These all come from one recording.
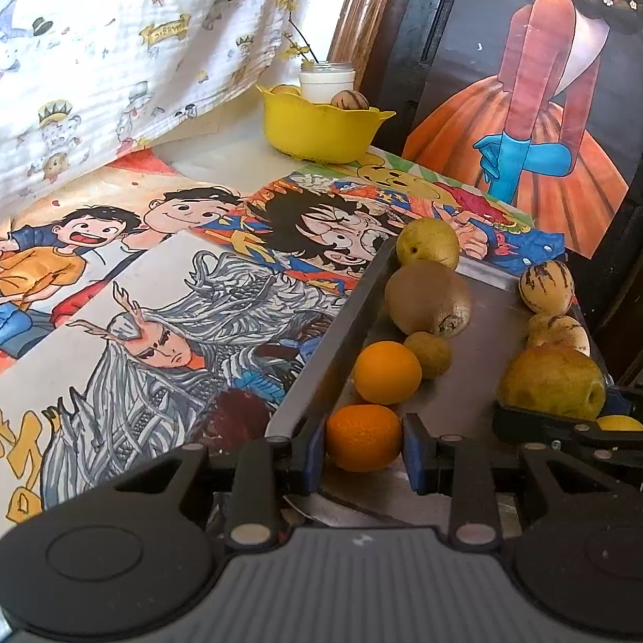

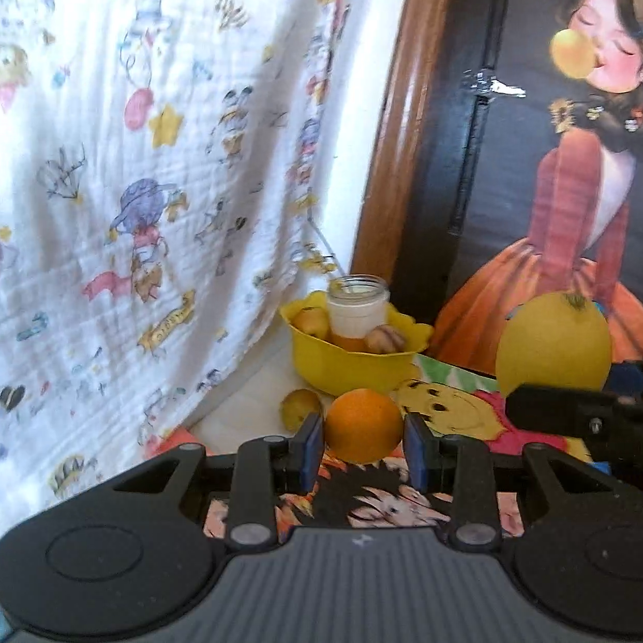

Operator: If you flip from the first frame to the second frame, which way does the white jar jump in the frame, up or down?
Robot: down
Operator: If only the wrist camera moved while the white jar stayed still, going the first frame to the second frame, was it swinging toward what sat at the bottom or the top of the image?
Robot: the top
